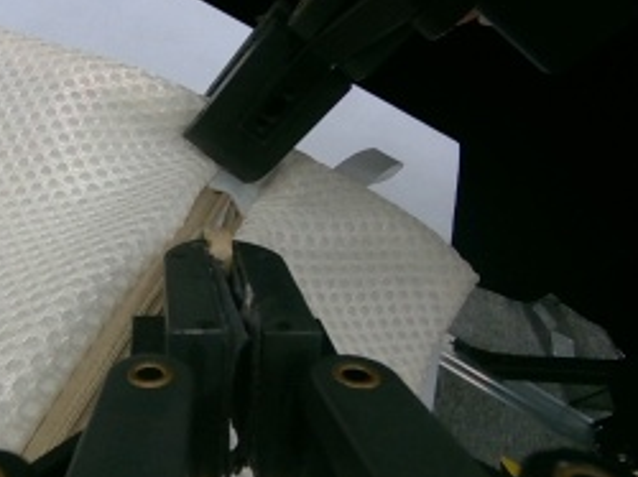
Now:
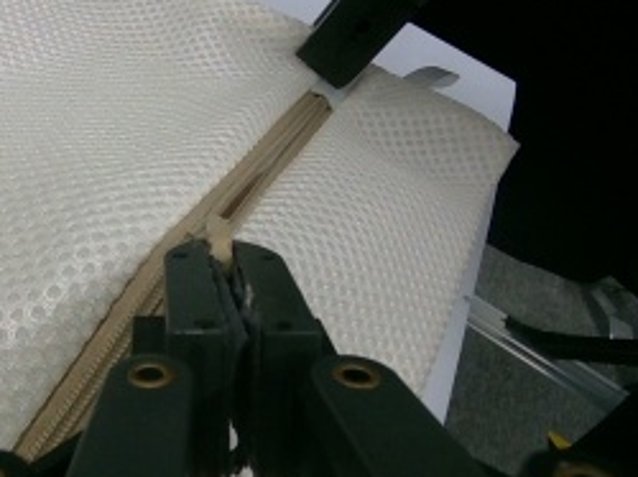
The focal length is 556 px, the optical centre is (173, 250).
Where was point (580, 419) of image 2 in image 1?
[530, 440]
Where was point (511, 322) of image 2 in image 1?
[460, 345]
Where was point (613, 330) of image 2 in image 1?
[556, 345]
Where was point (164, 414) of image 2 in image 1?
on the gripper
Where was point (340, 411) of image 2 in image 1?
on the gripper
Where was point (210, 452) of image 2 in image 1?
on the gripper
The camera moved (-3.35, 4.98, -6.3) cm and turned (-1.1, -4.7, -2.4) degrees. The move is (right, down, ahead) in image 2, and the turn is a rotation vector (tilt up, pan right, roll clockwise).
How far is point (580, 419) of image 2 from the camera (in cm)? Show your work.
Same point in image 1: (530, 440)
Lens distortion: small
Corrected for the turn = (530, 440) rotated by (1.1, 4.7, 2.4) degrees = (587, 455)
Disparity in y = 455 − 419 = 36 px
Pixels from centre = 455 − 250 = 205 px
Depth = (focal length × move down − pixels from centre × move ahead) ÷ disparity = (556 × 4.98 − 205 × (-6.3)) ÷ 36 = (2768.88 − (-1291.5)) ÷ 36 = 4060.38 ÷ 36 = 112.8 cm
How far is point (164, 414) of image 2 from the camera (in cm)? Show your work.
Same point in image 1: it moves with the camera, so can't triangulate
Depth ≈ 6.5 cm
